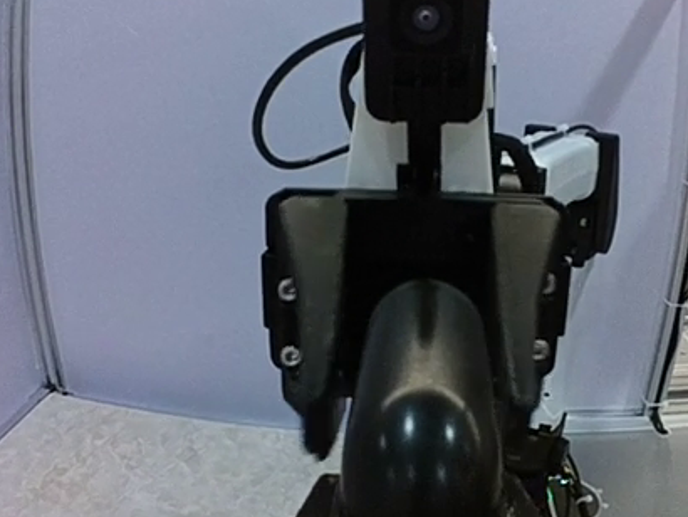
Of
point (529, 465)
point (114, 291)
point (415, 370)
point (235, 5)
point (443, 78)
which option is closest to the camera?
point (415, 370)

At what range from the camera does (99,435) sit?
0.790 m

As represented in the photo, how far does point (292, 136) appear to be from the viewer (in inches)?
30.21

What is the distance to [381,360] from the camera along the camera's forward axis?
0.097 m

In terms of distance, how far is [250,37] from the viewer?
2.402 feet

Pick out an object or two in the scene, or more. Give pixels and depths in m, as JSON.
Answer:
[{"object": "case", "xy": [420, 457], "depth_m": 0.078}]

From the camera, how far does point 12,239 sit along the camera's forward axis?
843mm

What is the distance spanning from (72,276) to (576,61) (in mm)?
841

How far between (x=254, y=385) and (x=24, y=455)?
0.378 m

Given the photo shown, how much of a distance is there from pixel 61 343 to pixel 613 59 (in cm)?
99.5

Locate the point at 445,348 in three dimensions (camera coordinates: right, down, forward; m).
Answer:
(0.017, 0.015, 0.096)

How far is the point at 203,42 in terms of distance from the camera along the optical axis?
2.440ft

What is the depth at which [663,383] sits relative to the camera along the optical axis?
0.788 m

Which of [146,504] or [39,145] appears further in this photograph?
[39,145]

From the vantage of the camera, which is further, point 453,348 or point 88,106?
point 88,106

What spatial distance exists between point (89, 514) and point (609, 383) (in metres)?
0.770

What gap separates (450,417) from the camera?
0.269ft

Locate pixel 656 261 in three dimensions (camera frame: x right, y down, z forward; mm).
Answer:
(454, 11, 747)
